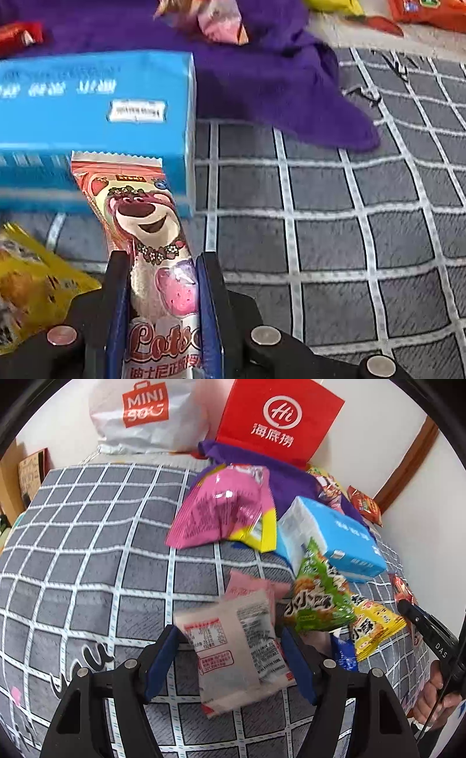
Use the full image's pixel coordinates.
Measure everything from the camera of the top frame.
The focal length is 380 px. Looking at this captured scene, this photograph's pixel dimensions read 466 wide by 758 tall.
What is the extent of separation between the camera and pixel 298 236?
20.1cm

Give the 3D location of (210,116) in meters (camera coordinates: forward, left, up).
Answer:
(0.259, 0.015, 0.050)

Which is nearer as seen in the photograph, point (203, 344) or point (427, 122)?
point (203, 344)

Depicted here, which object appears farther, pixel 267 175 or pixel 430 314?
pixel 267 175

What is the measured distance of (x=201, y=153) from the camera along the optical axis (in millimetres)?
237

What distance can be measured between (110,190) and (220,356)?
0.234 feet

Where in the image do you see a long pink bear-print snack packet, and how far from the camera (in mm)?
(144, 210), 121 mm

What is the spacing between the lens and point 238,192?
0.218m

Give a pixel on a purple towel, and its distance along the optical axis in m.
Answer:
(280, 67), 0.260 m

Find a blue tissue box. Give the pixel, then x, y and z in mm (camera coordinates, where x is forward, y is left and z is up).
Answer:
(64, 110), at (171, 82, 38)

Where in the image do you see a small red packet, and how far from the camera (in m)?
[8,39], 0.293 m

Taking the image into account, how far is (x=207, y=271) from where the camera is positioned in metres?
0.106

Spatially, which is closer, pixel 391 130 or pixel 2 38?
pixel 391 130

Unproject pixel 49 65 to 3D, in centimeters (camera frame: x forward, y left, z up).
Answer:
(19.5, 10.6, 7.3)

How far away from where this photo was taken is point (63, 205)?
19.2 centimetres

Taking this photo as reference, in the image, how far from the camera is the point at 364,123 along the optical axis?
24.9 cm

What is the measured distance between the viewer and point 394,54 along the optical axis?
32.4 centimetres

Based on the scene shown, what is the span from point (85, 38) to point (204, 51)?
4.86 inches

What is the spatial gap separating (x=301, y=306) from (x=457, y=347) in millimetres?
87

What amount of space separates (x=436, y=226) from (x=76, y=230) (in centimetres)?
20.6

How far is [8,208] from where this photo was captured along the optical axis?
192 mm
